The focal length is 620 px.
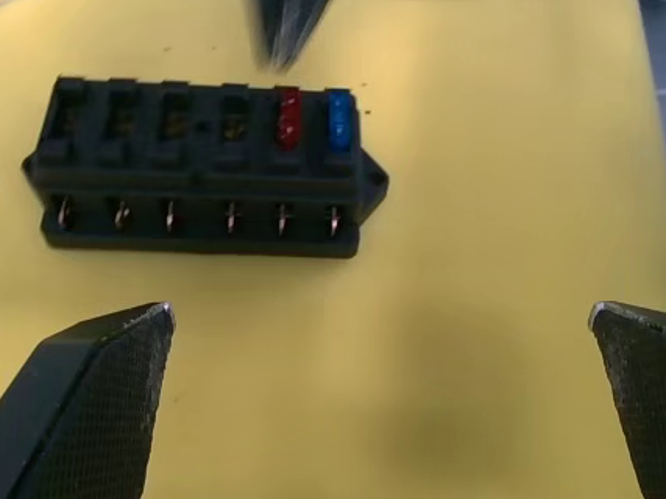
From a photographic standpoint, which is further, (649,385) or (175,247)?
(175,247)

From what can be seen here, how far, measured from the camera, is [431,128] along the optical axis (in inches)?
8.38

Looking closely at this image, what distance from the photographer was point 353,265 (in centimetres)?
18.6

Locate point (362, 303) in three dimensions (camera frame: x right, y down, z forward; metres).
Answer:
(0.008, 0.015, 0.179)

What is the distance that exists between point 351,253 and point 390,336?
2.8 centimetres

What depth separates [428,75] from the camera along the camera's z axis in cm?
22.5

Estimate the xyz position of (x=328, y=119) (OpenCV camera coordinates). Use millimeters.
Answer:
(-2, -38, 174)

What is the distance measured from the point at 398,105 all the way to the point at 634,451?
15.2 centimetres

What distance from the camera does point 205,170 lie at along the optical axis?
0.539 ft

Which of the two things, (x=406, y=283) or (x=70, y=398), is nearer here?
(x=70, y=398)

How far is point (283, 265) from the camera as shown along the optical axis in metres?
0.184

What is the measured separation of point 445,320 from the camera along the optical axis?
176mm

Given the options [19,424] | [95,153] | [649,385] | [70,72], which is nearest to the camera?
[19,424]

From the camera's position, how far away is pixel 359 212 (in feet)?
0.578

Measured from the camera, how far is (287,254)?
0.602 ft

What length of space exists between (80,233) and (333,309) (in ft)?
0.252

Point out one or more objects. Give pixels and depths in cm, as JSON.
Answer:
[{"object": "blue blade fuse", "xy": [337, 120], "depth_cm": 17.1}, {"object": "red blade fuse", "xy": [287, 120], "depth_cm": 16.9}, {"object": "fuse box", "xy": [208, 170], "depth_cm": 16.4}]
